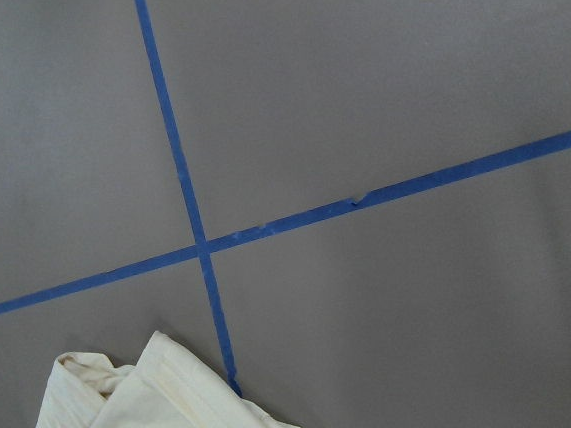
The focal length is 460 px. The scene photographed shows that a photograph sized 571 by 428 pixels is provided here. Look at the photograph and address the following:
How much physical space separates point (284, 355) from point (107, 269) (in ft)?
0.571

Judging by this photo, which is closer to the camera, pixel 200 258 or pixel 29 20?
pixel 200 258

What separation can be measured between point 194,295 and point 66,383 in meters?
0.139

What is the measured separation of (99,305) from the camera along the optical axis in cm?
40.6

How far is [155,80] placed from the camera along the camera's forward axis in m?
0.386

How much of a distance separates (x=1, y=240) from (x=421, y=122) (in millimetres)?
401

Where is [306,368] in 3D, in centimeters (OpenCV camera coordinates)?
(1.5, 11.2, 33.5)

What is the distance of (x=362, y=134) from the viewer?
1.051 ft

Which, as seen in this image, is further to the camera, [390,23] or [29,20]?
[29,20]

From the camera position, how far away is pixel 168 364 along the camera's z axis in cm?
36.4

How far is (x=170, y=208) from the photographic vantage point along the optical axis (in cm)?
37.8

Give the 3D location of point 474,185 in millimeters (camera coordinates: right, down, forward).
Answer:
(121, -18, 295)

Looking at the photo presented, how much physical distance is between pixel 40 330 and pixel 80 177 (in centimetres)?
14.9

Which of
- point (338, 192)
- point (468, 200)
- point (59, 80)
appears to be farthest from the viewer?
point (59, 80)

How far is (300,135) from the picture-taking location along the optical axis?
0.337m

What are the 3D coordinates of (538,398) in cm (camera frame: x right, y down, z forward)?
(15.6, 11.4, 28.0)

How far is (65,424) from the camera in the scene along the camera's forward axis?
40.1 cm

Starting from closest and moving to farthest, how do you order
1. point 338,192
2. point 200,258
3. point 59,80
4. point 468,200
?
point 468,200 < point 338,192 < point 200,258 < point 59,80

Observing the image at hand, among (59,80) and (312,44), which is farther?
(59,80)

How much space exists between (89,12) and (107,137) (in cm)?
11.5

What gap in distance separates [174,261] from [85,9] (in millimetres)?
241

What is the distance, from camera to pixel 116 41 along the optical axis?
40.2 centimetres

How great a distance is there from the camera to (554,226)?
27.8cm
